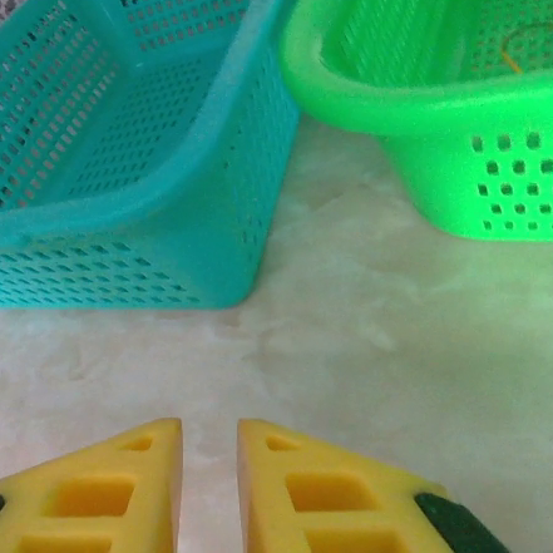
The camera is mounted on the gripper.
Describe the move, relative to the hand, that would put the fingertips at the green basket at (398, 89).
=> right 2.0 inches, up 2.2 inches, forward 2.8 inches
